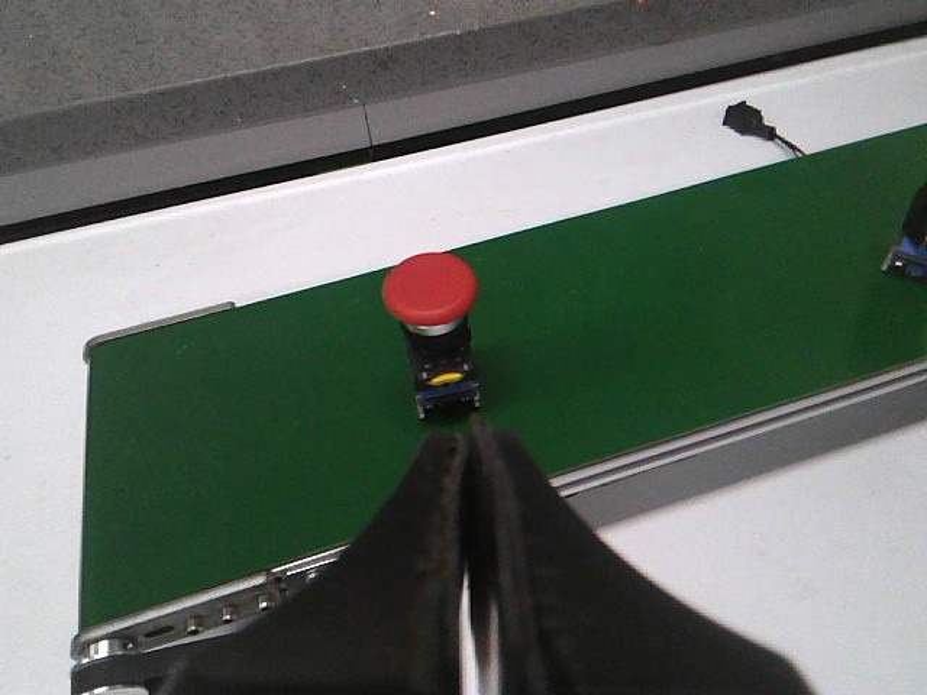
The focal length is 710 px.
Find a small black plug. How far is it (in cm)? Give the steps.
Pixel: (745, 119)
Edge pixels: (726, 109), (775, 136)
Apparent size = √((775 - 726)² + (136 - 109)²) = 56 px
Physical size ≈ 4.2 cm
Depth = focal length × physical size / apparent size = 710 × 4.2 / 56 = 53.2 cm
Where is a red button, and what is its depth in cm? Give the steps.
Pixel: (429, 290)
Edge pixels: (383, 288), (477, 288)
Apparent size = 477 - 383 = 94 px
Physical size ≈ 3.7 cm
Depth = focal length × physical size / apparent size = 710 × 3.7 / 94 = 27.9 cm
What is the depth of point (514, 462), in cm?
10.4
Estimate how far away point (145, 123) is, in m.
0.489
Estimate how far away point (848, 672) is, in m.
0.313
